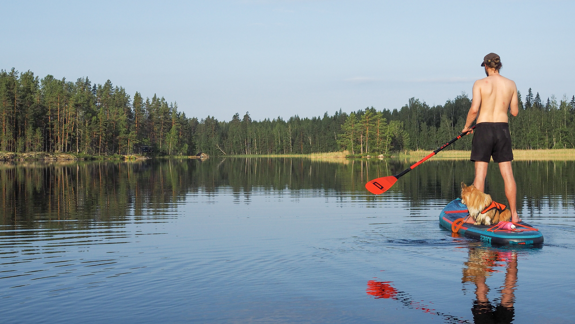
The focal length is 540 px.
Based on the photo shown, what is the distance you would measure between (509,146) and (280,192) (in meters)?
13.8

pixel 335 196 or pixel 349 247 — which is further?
pixel 335 196

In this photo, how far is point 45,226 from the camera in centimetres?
1255

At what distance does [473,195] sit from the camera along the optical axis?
10.0m

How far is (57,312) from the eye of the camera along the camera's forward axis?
545 cm

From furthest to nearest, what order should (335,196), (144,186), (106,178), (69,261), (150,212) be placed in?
1. (106,178)
2. (144,186)
3. (335,196)
4. (150,212)
5. (69,261)

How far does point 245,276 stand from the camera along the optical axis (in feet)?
23.0

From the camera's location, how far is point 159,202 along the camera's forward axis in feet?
62.2

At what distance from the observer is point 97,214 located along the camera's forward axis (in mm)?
15006

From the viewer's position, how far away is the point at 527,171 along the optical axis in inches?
1439

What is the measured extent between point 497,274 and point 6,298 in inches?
232

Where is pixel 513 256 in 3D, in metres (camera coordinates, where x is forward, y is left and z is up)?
(8.03, -3.39, -1.42)

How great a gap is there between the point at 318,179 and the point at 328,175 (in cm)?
499

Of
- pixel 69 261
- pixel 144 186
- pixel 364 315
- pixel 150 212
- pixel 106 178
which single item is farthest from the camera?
pixel 106 178

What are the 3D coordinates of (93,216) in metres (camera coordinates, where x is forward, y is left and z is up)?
(14.59, 5.28, -1.47)

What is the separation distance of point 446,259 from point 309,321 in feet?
11.5

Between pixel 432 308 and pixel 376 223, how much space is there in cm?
719

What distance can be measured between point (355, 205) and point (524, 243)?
846 cm

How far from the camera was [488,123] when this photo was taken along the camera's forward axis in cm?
966

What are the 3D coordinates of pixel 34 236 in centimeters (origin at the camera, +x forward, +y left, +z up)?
(1093, 514, -151)

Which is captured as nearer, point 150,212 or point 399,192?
point 150,212

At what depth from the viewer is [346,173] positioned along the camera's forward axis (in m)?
39.4
